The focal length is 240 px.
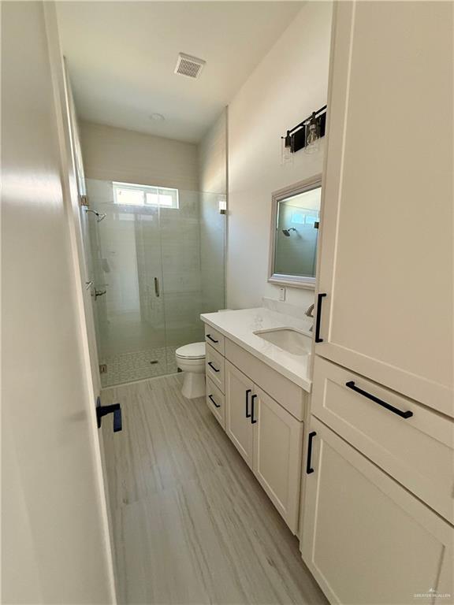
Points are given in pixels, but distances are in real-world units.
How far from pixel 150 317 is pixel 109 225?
1238 millimetres

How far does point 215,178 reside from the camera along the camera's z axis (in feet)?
9.71

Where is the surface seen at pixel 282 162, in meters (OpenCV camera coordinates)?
(0.41, -1.04, 1.80)

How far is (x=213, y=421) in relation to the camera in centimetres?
205

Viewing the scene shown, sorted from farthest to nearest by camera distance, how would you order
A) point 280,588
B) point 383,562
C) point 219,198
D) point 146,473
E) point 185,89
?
point 219,198 > point 185,89 > point 146,473 > point 280,588 > point 383,562

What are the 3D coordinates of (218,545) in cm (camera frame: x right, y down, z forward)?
(-4, 118, 118)

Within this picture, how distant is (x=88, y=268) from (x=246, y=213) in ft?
5.44

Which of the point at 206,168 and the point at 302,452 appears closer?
the point at 302,452

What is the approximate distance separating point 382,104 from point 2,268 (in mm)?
876

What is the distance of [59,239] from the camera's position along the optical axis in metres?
0.47

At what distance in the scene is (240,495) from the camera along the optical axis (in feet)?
4.66

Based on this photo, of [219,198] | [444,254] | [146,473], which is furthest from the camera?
[219,198]

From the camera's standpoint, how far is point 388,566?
27.7 inches

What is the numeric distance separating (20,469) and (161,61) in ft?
8.90

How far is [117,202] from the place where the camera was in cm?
287

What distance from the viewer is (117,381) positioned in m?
2.69

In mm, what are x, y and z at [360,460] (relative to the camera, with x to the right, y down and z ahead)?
(417, 494, 758)

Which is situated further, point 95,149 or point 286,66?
point 95,149

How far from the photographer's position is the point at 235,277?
269cm

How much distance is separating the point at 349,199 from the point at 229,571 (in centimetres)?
160

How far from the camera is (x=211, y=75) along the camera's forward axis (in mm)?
2082

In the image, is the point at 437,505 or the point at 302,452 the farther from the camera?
the point at 302,452

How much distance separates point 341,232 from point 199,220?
279 centimetres
